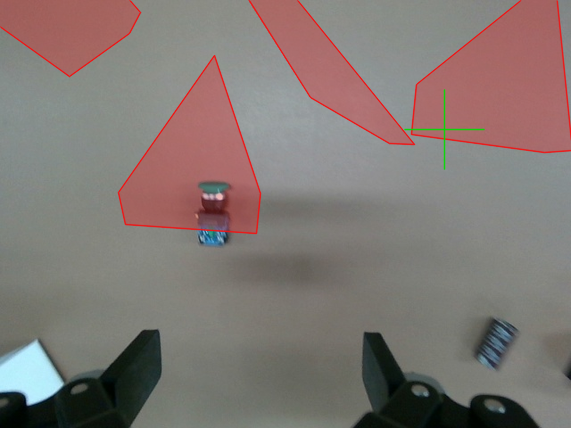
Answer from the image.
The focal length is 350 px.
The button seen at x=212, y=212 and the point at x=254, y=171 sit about 7.6 cm from each other.
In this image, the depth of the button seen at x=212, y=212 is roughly 43.5 cm.
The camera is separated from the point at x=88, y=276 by 47.5 cm.
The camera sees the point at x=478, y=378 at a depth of 48.6 cm.
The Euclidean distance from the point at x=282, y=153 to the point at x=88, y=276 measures 31.7 cm.
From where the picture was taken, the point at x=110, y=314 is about 48.4 cm away.
